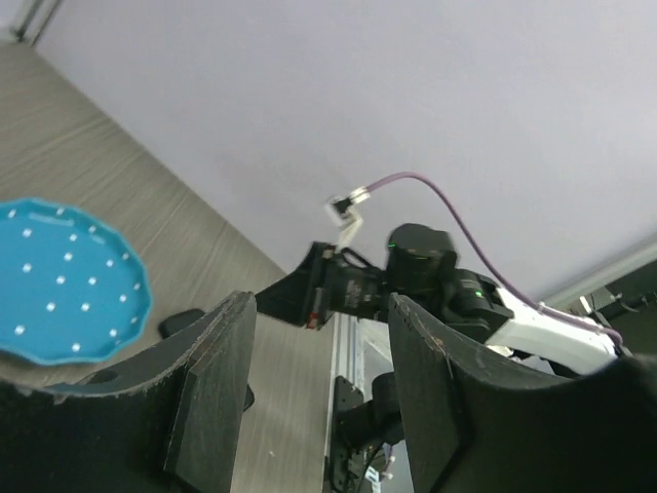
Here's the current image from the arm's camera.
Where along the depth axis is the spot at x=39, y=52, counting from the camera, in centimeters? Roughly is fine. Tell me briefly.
Relative to the camera, the spot at x=39, y=52 sits at a depth of 65 centimeters.

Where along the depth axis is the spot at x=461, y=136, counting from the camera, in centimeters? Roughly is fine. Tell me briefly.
Relative to the camera, the spot at x=461, y=136 sits at a depth of 70 centimeters.

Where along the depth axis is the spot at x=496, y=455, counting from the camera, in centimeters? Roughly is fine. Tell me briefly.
Relative to the camera, the spot at x=496, y=455 sits at a depth of 6 centimeters.

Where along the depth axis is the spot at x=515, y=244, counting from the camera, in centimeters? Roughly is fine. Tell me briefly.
Relative to the camera, the spot at x=515, y=244 sits at a depth of 81 centimeters.

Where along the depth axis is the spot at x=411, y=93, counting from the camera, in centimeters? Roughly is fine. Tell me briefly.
Relative to the camera, the spot at x=411, y=93 sits at a depth of 67 centimeters.

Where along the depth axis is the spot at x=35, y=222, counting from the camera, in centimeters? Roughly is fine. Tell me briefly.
Relative to the camera, the spot at x=35, y=222 sits at a depth of 44 centimeters.

